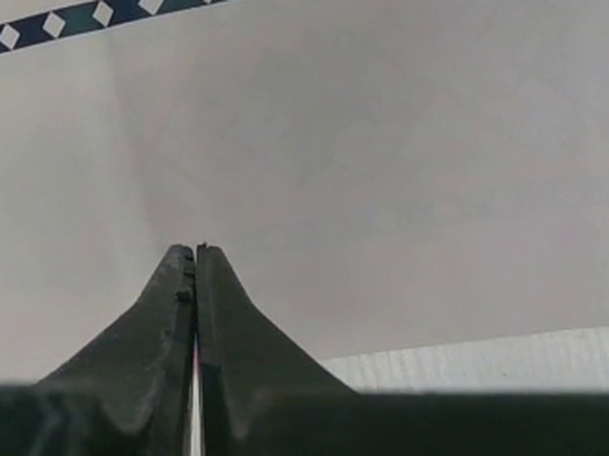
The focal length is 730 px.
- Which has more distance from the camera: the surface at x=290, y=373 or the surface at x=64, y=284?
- the surface at x=64, y=284
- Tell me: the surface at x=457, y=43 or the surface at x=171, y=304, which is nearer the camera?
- the surface at x=171, y=304
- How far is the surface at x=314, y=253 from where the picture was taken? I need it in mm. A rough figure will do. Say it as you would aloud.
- two hundred forty-eight millimetres
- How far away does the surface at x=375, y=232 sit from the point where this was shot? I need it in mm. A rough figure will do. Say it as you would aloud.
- two hundred forty-four millimetres
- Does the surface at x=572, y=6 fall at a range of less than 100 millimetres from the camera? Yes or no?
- no
